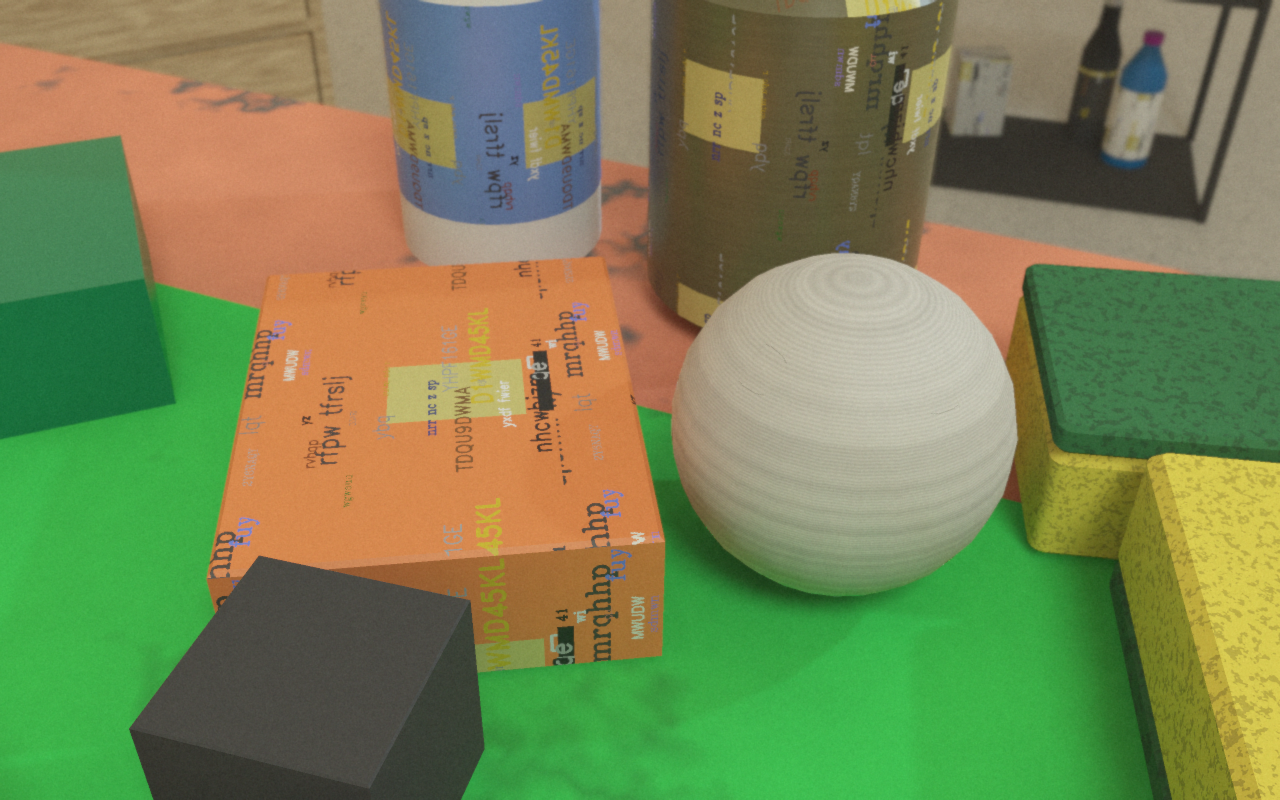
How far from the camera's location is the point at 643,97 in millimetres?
2194

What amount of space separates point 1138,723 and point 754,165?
124 millimetres

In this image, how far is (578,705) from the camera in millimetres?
204

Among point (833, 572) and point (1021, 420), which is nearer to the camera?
point (833, 572)

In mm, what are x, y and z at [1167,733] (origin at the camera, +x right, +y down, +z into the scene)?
(76, 48, 186)

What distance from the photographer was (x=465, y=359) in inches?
9.19

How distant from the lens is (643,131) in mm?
2085

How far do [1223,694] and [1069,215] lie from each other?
181.1cm

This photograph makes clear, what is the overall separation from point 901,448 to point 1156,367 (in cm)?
6.8

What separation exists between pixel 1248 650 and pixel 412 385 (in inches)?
5.43

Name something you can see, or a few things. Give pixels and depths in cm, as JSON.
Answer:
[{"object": "box", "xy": [454, 452], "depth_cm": 21.2}, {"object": "cube", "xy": [319, 695], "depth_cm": 16.3}]

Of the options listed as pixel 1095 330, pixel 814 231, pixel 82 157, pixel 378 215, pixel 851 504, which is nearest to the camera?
pixel 851 504

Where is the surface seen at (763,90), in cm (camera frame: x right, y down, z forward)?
(2.4, -5.9, 24.6)

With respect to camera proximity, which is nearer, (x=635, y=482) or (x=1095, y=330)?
(x=635, y=482)

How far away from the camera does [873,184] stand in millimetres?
260

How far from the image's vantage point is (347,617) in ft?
0.57

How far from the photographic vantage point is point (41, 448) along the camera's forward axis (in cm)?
25.4

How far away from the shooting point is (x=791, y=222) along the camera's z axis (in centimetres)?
26.1
